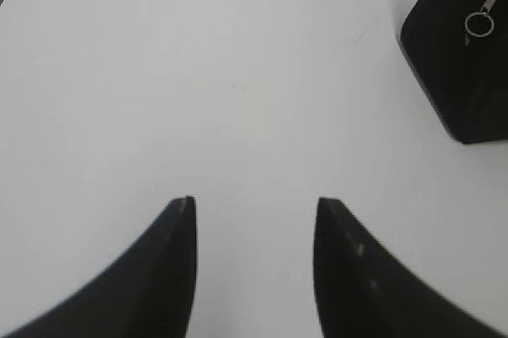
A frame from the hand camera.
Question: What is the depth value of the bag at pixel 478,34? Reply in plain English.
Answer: The distance from the camera to the bag at pixel 478,34 is 41.4 centimeters.

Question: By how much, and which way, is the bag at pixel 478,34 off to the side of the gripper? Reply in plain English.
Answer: To be in line with the bag at pixel 478,34, the fingertips should slide 19.7 centimeters to the right.

